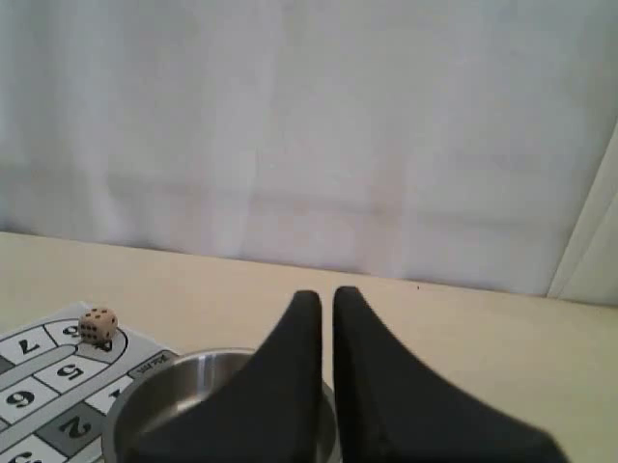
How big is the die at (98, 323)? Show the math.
Physical size: about 3.6 cm
Edges: (98, 308), (98, 342)
Size in the image = 342 - 308 = 34 px
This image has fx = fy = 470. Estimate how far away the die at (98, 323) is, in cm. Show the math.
Distance = focal length * physical size / size in the image = 470 * 3.6 / 34 = 49.8 cm
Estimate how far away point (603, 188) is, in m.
0.670
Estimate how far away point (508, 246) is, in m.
0.713
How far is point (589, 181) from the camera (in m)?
0.671
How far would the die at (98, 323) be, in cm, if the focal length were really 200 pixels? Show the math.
Distance = focal length * physical size / size in the image = 200 * 3.6 / 34 = 21.2 cm
